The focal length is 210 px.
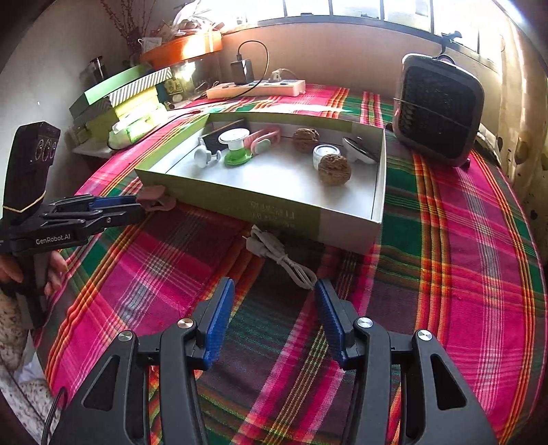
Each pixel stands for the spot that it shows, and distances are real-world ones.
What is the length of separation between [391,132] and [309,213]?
23.5cm

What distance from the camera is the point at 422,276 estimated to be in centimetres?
12.1

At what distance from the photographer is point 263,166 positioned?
0.710ft

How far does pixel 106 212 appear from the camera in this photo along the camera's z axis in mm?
143

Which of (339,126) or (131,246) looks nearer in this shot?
(131,246)

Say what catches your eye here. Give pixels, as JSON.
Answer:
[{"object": "smooth white plastic-coated cable", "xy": [281, 255]}]

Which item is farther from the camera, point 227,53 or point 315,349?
point 227,53

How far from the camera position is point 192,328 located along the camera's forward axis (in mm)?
73

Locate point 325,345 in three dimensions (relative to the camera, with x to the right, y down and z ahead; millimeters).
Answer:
(31, 67, 106)

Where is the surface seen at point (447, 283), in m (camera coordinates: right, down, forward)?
(0.129, 0.040, 0.112)

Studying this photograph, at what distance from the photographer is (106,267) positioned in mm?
158

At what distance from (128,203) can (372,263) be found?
0.801 feet

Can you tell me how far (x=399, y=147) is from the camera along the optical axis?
0.226m

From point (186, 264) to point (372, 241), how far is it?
5.31 inches

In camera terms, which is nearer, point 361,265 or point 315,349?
point 315,349

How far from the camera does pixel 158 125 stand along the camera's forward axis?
1.267ft

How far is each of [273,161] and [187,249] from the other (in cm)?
12.9

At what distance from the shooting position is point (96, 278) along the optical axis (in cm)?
15.0
